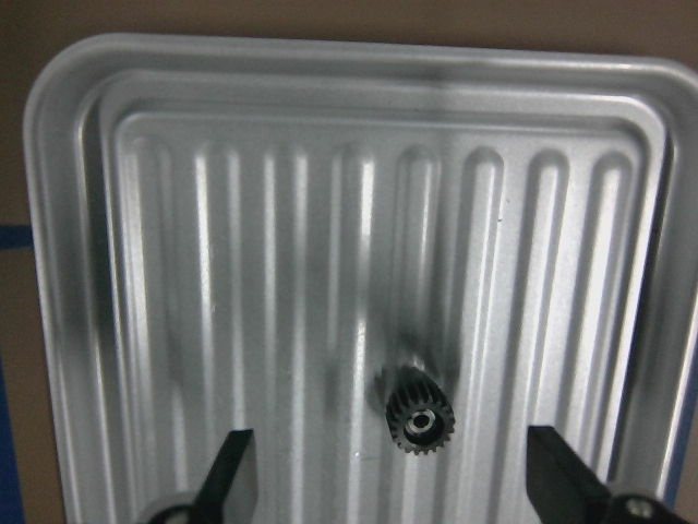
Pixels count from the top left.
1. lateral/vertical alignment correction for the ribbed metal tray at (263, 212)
Slide 3.9 centimetres left and 7.3 centimetres up.
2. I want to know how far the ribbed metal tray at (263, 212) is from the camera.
I'd estimate 15.7 centimetres.
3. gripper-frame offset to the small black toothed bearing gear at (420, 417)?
It's 1.1 centimetres right, 0.6 centimetres up and 0.7 centimetres forward.
